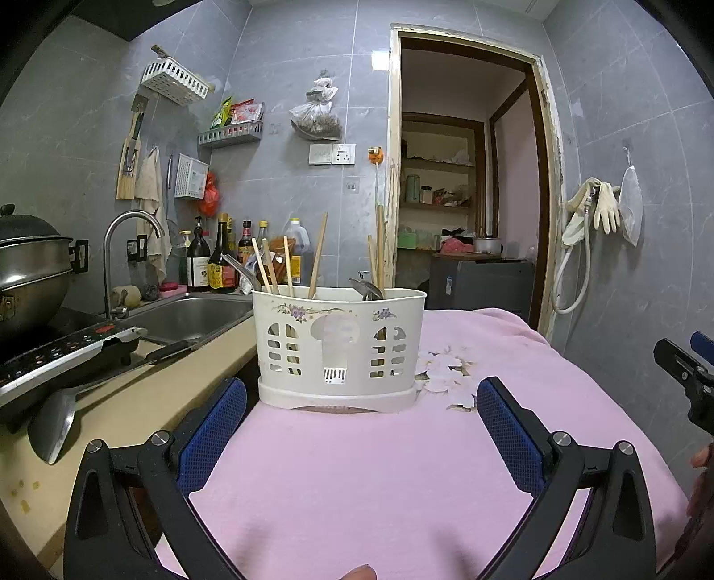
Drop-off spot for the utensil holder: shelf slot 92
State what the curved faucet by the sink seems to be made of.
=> Shiny metal
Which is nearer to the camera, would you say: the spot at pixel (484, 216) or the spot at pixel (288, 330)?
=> The spot at pixel (288, 330)
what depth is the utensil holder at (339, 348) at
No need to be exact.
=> ~27 centimeters
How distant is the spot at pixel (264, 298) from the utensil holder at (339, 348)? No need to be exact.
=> ~9 centimeters
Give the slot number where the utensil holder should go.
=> The utensil holder should go in shelf slot 92.
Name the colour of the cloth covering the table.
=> The cloth covering the table is pink.
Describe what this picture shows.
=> A gripper's two jaws reach over a pink-covered table with a white utensil holder on it, in a grey-tiled kitchen with a sink, bottles and a large pot on the left and an open doorway behind.
